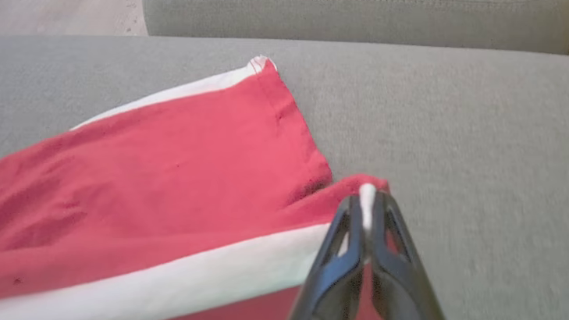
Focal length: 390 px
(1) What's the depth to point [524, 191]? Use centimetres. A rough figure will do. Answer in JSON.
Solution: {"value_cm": 23}
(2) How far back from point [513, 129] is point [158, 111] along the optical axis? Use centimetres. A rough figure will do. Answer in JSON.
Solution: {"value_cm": 6}
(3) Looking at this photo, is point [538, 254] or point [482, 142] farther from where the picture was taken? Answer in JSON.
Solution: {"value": "point [482, 142]"}
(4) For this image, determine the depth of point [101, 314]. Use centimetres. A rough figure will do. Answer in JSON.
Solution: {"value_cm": 20}
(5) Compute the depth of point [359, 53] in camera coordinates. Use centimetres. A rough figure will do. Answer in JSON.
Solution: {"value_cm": 34}
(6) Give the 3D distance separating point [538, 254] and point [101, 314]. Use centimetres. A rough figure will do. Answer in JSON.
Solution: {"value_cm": 24}
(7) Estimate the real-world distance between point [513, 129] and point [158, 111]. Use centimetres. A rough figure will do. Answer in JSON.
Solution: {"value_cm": 27}
